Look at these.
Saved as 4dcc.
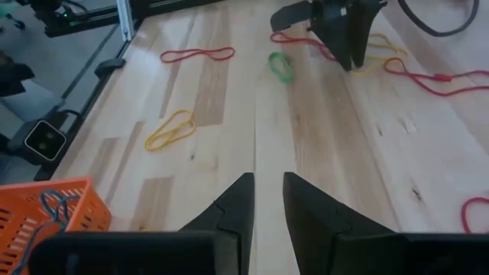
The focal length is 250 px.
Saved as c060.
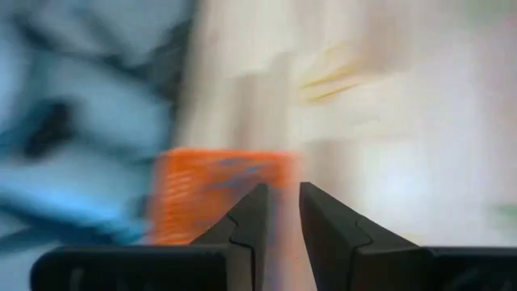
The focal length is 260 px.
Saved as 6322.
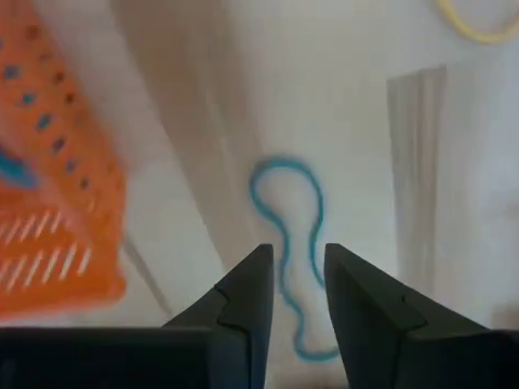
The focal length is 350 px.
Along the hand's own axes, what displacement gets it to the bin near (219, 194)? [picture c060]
Left 2.0 inches, down 3.2 inches and forward 5.3 inches.
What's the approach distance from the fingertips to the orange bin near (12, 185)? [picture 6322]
1.8 inches.
